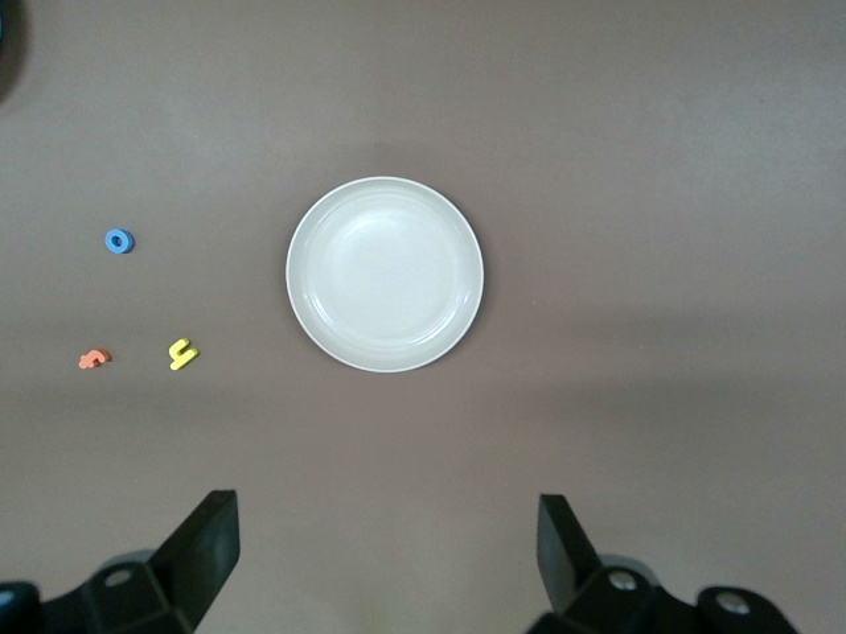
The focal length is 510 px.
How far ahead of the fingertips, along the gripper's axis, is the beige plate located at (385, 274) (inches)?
15.0 in
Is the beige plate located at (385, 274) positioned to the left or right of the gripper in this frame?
Left
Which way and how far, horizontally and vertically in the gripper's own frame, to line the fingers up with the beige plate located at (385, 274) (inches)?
Left 1.1 in and up 2.5 in
